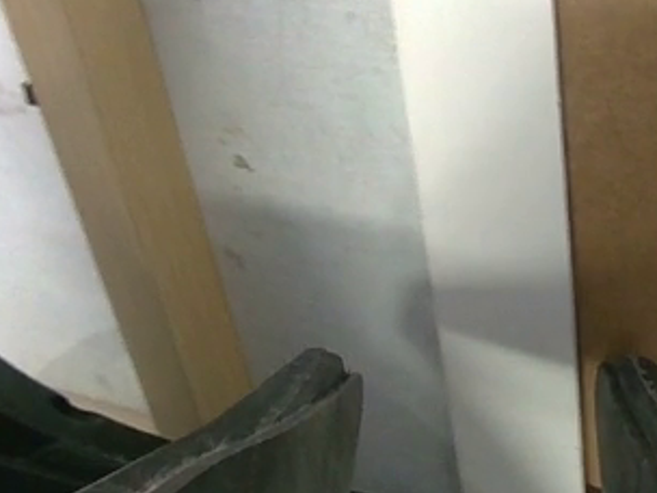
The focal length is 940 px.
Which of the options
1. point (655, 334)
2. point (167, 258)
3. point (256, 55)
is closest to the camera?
point (655, 334)

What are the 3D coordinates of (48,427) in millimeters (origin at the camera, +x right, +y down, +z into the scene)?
(-47, 31, 172)

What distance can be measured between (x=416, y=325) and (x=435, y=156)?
3.6 centimetres

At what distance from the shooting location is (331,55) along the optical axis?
150 mm

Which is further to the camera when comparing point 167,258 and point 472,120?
point 167,258

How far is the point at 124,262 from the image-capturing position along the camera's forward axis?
187 mm

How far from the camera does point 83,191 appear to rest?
18.3 cm

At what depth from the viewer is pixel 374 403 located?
186mm

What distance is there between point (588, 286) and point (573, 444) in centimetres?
3.4

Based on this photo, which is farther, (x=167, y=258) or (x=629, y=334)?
(x=167, y=258)

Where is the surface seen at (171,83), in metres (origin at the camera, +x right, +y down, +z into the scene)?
(-0.027, -0.029, 0.174)

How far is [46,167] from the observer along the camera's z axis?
8.17 inches

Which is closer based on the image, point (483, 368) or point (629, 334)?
point (629, 334)

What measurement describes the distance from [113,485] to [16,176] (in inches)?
5.29

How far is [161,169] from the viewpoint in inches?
7.05

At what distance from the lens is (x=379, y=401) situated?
0.185 meters

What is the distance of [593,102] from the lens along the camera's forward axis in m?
0.126

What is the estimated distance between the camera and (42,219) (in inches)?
8.60

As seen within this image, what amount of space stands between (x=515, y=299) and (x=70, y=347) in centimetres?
12.8

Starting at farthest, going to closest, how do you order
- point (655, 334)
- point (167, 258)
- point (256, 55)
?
point (167, 258) → point (256, 55) → point (655, 334)

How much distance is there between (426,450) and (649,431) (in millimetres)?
85

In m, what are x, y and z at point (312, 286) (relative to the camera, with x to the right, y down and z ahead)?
(-0.002, 0.007, 0.179)

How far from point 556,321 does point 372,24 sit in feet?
0.180
